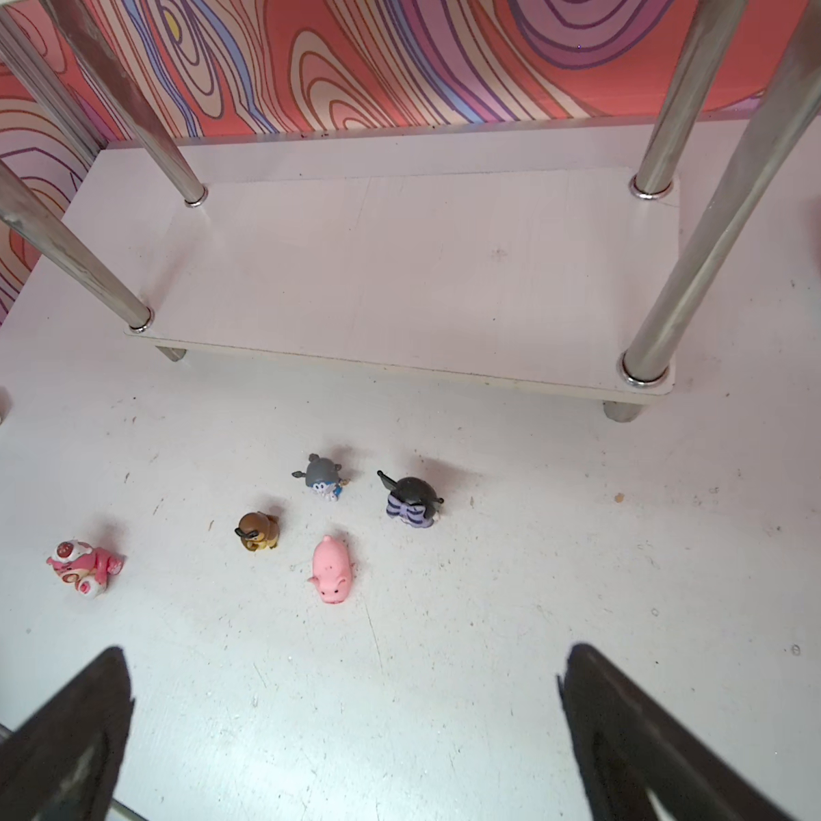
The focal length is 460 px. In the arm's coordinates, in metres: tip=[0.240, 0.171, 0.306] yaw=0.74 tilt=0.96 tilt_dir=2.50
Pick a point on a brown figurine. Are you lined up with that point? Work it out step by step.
Brown figurine: pixel (258, 528)
Spot straight below the gripper: (446, 664)
Offset right in the picture ≈ -0.147 m
Offset up in the picture ≈ 0.095 m
Picture right, in the arm's axes = (cos(yaw), sin(yaw)) = (cos(0.74), sin(0.74)) = (0.738, 0.674)
Picture up, in the arm's axes = (-sin(yaw), cos(yaw)) = (-0.674, 0.738)
Move = offset right × picture right + offset up × picture up = -0.147 × (0.738, 0.674) + 0.095 × (-0.674, 0.738) = (-0.173, -0.029) m
New position = tip + move = (0.240, 0.171) + (-0.173, -0.029) = (0.067, 0.142) m
Length of the move = √((-0.173)² + (-0.029)²) = 0.175 m
Lined up (within 0.02 m)? 0.175 ≥ 0.02, so no
